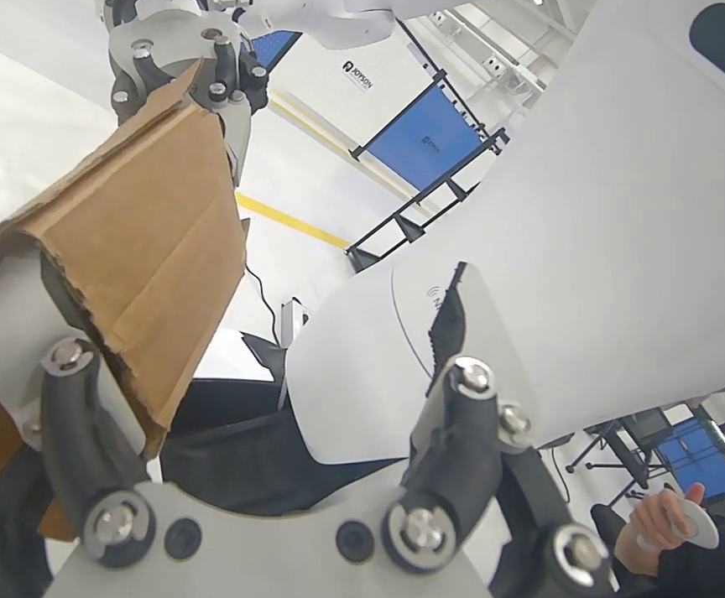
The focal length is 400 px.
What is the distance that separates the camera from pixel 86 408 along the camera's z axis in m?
0.070

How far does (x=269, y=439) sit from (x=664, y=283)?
672mm

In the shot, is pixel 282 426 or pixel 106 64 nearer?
pixel 282 426

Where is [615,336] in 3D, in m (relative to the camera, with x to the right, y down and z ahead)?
(0.151, 0.022, 0.276)

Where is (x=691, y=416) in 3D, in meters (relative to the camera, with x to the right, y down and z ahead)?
(3.110, 1.108, 4.458)

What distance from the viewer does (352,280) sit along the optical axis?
447mm

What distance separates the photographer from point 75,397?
70 mm

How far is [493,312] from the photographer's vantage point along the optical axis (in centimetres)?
11.3

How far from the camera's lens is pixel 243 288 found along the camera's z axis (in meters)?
1.535

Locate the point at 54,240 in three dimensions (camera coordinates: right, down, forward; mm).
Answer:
(-69, -12, 77)

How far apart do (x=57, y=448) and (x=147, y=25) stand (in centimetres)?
23.1

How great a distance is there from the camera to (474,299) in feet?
0.382

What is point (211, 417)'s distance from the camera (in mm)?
736

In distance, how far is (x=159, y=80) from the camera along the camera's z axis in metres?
0.174

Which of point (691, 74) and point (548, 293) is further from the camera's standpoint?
point (548, 293)

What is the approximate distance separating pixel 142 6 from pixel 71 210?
0.631ft

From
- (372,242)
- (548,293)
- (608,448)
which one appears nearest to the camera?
(548,293)

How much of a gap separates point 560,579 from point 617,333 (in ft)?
0.784

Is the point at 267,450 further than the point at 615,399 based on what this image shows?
Yes

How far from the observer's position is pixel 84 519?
0.057m

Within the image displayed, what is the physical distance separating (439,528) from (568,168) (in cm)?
27.5

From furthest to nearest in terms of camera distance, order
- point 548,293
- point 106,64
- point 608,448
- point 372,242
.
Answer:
point 608,448 → point 372,242 → point 106,64 → point 548,293

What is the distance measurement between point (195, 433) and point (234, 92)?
2.186ft
